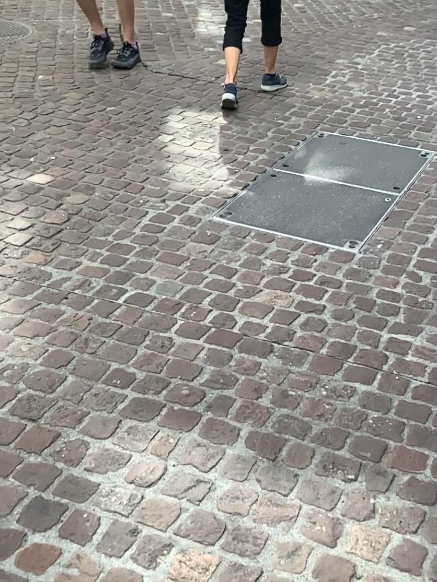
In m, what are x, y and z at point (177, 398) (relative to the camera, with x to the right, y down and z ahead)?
(-0.11, 0.31, 2.37)

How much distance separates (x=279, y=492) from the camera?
2.04 metres

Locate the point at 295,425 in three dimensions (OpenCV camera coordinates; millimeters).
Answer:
(211, 370, 2269)

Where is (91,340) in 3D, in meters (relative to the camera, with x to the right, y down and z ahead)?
(-0.39, 0.15, 2.62)

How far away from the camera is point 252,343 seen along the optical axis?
2620 mm

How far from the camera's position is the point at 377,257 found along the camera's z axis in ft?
10.4

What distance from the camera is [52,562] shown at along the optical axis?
1834 mm

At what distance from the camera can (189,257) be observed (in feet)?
10.3

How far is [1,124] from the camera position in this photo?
4.34 meters

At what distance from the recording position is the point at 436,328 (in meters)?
2.73

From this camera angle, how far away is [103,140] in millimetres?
4174

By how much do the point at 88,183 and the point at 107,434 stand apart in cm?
174

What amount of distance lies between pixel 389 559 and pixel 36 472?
2.89ft

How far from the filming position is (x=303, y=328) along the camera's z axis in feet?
8.89
